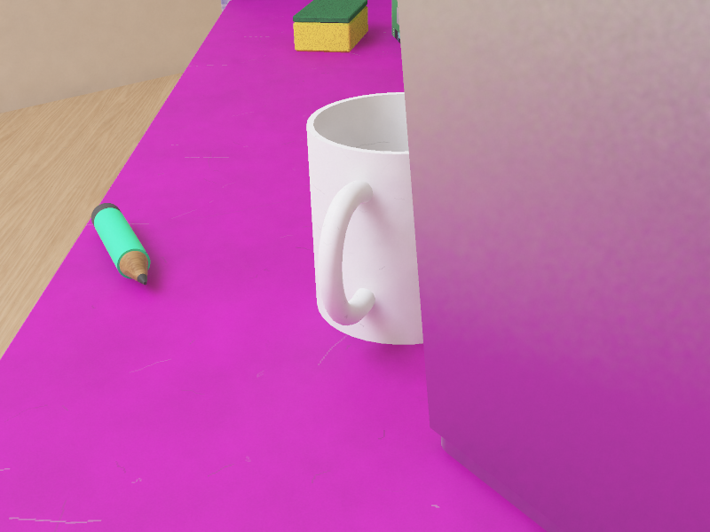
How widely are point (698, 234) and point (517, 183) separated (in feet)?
0.186

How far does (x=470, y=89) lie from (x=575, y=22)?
0.145 feet

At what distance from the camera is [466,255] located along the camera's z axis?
0.275 metres

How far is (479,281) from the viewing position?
0.275 meters

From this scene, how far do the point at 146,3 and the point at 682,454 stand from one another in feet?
12.835

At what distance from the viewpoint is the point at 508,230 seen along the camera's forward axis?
25.3 cm

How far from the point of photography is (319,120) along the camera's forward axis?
0.413m

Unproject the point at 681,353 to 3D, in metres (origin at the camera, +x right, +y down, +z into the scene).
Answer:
(0.080, 0.021, 0.216)

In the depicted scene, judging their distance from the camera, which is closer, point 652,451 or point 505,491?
point 652,451

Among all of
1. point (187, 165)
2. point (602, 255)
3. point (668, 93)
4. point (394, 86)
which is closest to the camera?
point (668, 93)

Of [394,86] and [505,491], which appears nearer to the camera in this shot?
[505,491]

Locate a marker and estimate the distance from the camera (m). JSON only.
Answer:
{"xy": [121, 242], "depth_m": 0.470}

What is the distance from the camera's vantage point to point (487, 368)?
0.289 metres

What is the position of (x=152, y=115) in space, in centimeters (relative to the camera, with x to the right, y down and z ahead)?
(-80.3, -59.6, 350.2)

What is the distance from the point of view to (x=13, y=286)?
228.1 cm

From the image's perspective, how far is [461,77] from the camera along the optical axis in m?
0.245

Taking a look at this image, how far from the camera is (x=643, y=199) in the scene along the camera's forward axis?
8.17 inches

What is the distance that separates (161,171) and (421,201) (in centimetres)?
35.9
